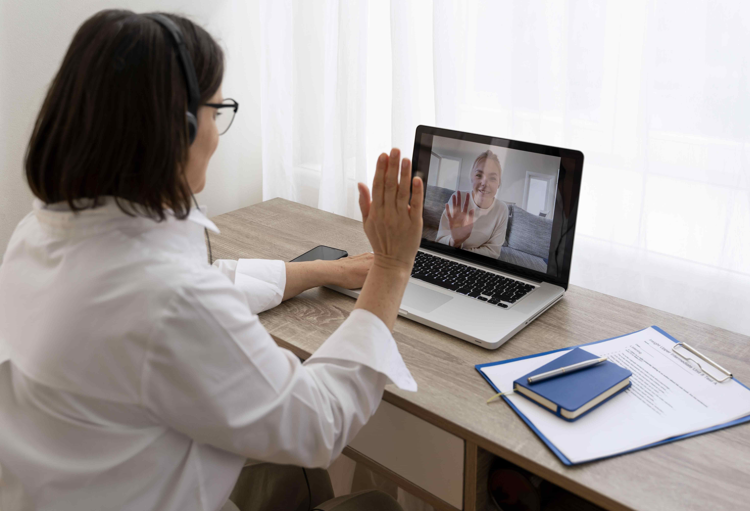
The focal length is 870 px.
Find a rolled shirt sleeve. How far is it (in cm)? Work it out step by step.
Location: (263, 378)
Opposite edges: (146, 360), (414, 389)
Apparent span = sqrt((414 - 146)**2 + (389 - 360)**2) = 270 px
Real span ~ 32.0 cm
Distance from the camera = focal length * real span / apparent span = 870 * 32.0 / 270 = 103.1 cm
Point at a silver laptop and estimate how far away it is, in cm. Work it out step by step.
Location: (490, 234)
Opposite edges: (466, 340), (508, 139)
Apparent span = sqrt((508 - 466)**2 + (340 - 139)**2) = 205 px
Real span ~ 35.3 cm
Distance from the camera = focal length * real span / apparent span = 870 * 35.3 / 205 = 149.8 cm
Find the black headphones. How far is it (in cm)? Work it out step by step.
Location: (185, 71)
Opposite edges: (163, 14), (194, 139)
Apparent span = sqrt((194 - 163)**2 + (139 - 14)**2) = 129 px
Real span ~ 15.1 cm
Distance from the camera = focal length * real span / apparent span = 870 * 15.1 / 129 = 101.8 cm
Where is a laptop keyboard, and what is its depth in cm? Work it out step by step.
Location: (469, 280)
Opposite edges: (415, 265), (524, 295)
Apparent span = sqrt((524 - 415)**2 + (295 - 265)**2) = 113 px
Real span ~ 19.8 cm
Distance from the camera = focal length * real span / apparent span = 870 * 19.8 / 113 = 152.4 cm
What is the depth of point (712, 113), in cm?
159.5
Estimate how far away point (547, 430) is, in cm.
112.9
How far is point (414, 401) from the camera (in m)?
1.195
